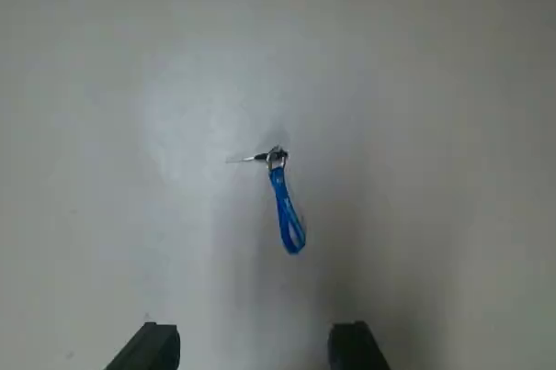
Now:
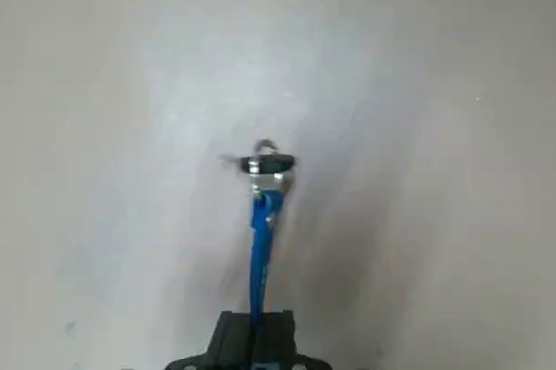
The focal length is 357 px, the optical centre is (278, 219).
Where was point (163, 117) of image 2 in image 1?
[182, 172]
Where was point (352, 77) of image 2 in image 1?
[278, 125]
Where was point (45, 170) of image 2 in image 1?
[125, 217]
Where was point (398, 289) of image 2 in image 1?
[336, 233]
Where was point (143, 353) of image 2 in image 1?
[203, 306]
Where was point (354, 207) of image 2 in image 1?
[298, 194]
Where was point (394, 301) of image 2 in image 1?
[335, 240]
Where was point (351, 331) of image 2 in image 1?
[316, 264]
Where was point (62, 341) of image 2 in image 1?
[156, 311]
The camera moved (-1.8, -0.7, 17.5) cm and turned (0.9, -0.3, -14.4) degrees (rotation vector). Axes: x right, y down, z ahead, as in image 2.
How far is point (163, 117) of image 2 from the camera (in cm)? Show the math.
Same point in image 1: (182, 172)
Lens distortion: small
Corrected for the turn = (182, 172) rotated by (-0.9, 0.3, 14.4) degrees = (198, 156)
Shift in y = 156 - 117 = 39 px
Pixels from centre = 156 - 219 = -63 px
Depth = (focal length * move down - pixels from centre * move ahead) / shift = (357 * (-0.7) - (-63) * 17.5) / 39 = (-249.9 - (-1102.5)) / 39 = 852.6 / 39 = 21.9 cm
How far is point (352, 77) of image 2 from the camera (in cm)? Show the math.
Same point in image 1: (278, 125)
Lens distortion: small
Corrected for the turn = (278, 125) rotated by (-0.9, 0.3, 14.4) degrees = (302, 134)
Shift in y = 134 - 77 = 57 px
Pixels from centre = 134 - 219 = -85 px
Depth = (focal length * move down - pixels from centre * move ahead) / shift = (357 * (-0.7) - (-85) * 17.5) / 57 = (-249.9 - (-1487.5)) / 57 = 1237.6 / 57 = 21.7 cm
